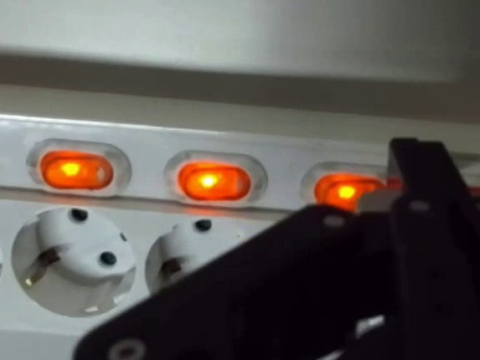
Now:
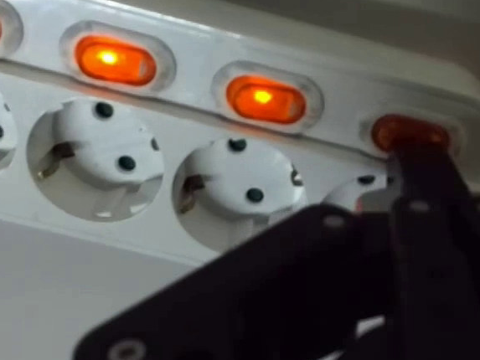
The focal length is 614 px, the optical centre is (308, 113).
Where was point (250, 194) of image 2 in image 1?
hidden
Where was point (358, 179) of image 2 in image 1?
hidden
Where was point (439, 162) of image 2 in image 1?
on the gripper
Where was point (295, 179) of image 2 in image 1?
hidden
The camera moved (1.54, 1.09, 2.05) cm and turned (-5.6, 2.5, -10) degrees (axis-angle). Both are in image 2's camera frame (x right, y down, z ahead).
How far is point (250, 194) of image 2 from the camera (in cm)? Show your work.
In image 1: hidden, so can't triangulate
Estimated depth ≈ 19.5 cm
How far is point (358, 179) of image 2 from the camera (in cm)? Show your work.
In image 1: hidden, so can't triangulate
Estimated depth ≈ 17.9 cm
